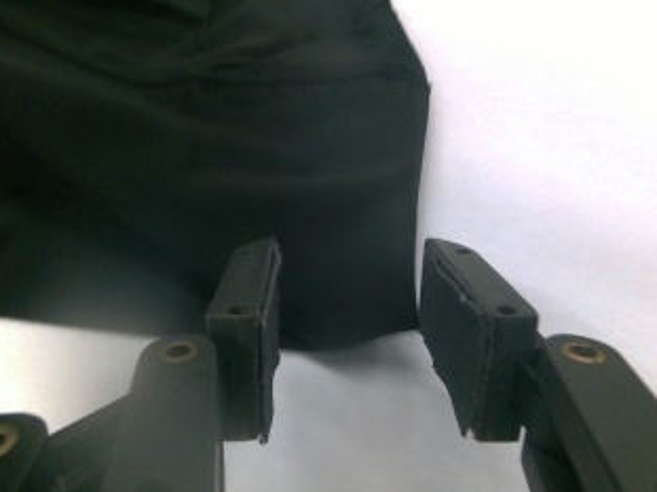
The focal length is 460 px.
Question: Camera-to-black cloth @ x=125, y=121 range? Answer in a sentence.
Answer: Its depth is about 16.1 cm.

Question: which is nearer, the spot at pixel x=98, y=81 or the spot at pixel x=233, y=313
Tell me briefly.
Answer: The spot at pixel x=233, y=313, it seems.

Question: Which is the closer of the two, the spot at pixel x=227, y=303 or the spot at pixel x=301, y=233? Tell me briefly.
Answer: Looks like the spot at pixel x=227, y=303.

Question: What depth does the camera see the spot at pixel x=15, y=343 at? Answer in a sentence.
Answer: I'd say 12.3 cm.

